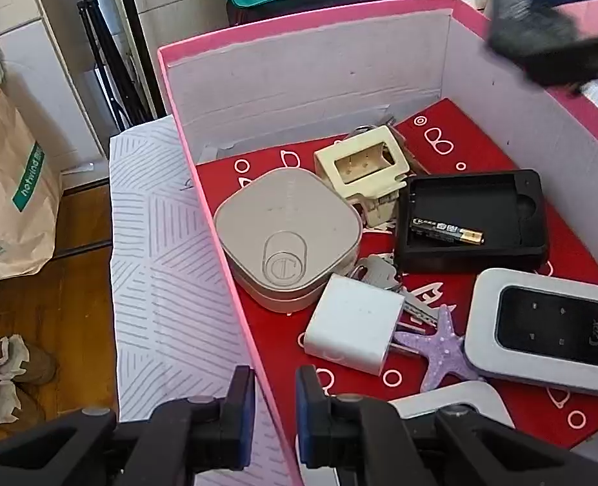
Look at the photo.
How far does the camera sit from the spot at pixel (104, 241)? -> 114.6 cm
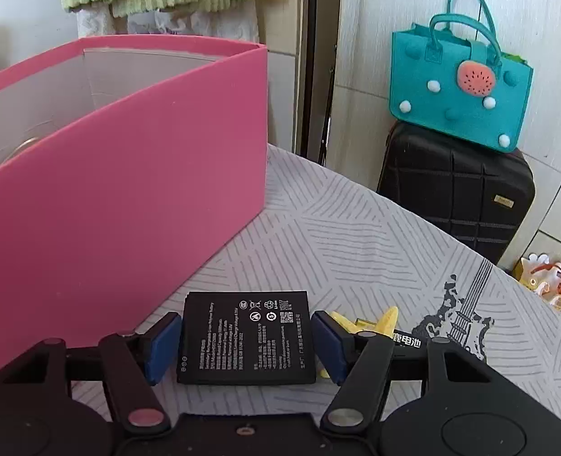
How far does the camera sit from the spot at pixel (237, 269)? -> 19.4 cm
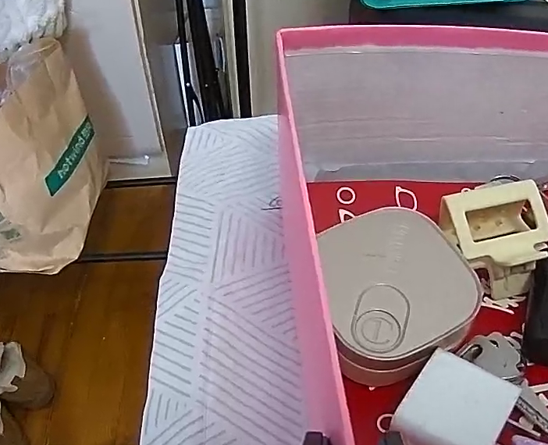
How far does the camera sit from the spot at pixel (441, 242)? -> 26.9 cm
